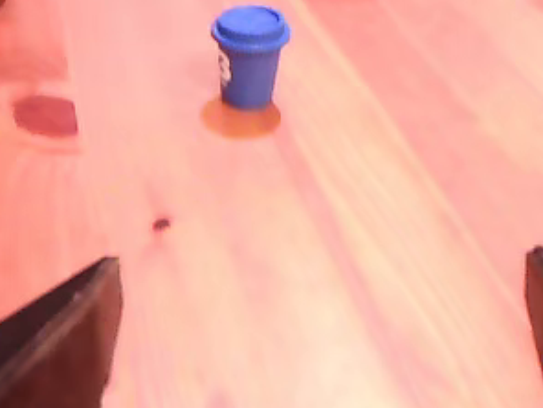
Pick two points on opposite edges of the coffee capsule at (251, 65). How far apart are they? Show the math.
Actual size ~ 5.0 cm
Endpoints: (251, 4), (251, 111)
Size in the image = 111 - 4 = 107 px
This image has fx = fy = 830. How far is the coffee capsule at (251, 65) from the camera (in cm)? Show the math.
Distance = focal length * actual size / size in the image = 830 * 5.0 / 107 = 38.8 cm
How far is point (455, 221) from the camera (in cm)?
33.5
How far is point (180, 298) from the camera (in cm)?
28.9
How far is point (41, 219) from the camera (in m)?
0.32
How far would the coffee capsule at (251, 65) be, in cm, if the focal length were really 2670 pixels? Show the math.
Distance = focal length * actual size / size in the image = 2670 * 5.0 / 107 = 124.8 cm
